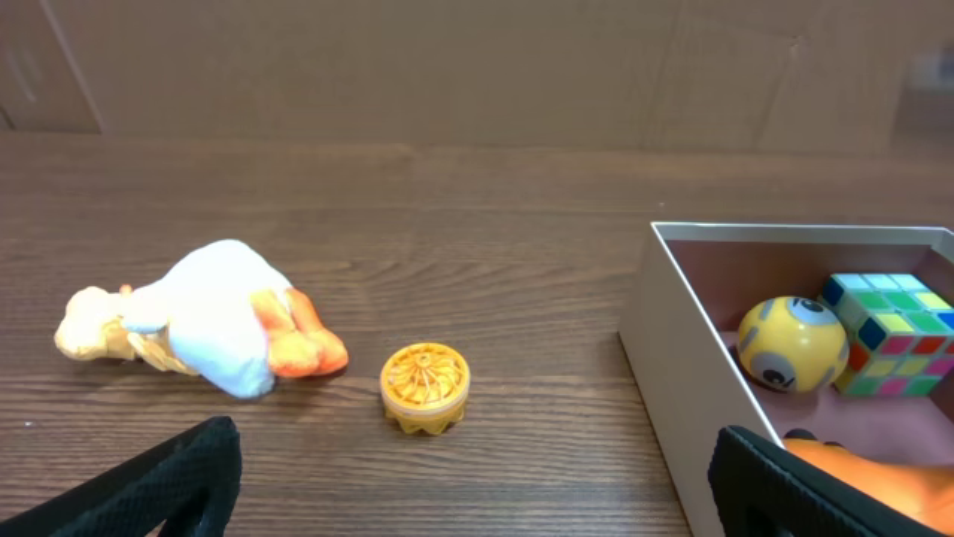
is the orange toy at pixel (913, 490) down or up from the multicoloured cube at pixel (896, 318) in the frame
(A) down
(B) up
A
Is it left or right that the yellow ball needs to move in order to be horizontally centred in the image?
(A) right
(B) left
B
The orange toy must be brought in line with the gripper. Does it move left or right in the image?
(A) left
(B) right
A
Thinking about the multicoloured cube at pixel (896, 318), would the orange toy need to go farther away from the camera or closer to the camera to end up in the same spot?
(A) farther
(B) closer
A
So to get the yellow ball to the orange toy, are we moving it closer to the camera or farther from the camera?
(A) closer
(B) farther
A
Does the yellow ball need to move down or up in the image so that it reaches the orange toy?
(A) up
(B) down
B
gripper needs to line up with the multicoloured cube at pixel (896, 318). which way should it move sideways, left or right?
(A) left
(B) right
B
